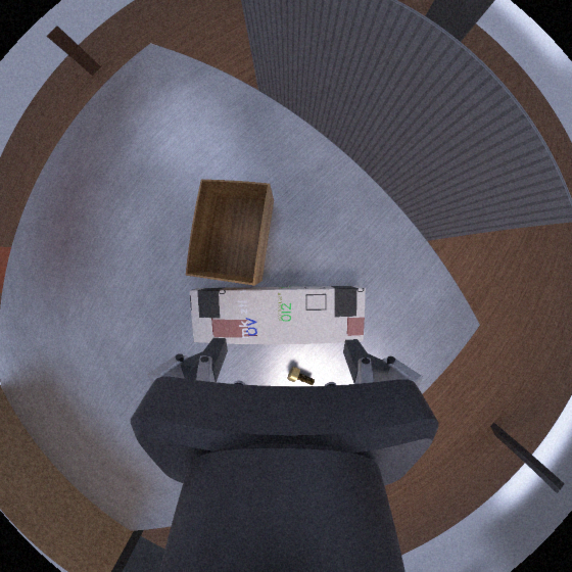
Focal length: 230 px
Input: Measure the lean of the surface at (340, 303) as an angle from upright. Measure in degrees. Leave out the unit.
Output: 90
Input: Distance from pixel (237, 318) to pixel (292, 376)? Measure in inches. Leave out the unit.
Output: 3.7
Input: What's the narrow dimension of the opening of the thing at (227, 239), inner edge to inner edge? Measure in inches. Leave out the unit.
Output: 2.6
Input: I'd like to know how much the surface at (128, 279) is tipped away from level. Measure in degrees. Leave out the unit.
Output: 0
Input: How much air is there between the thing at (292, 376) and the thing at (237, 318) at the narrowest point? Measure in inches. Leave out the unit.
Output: 1.4
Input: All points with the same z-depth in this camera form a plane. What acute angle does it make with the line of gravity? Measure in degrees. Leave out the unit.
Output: 85
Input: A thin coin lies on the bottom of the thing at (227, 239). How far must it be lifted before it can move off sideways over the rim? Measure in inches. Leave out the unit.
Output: 2.2
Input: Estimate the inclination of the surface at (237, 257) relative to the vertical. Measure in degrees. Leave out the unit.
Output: 90
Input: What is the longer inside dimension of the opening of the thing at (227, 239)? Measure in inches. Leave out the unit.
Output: 3.6
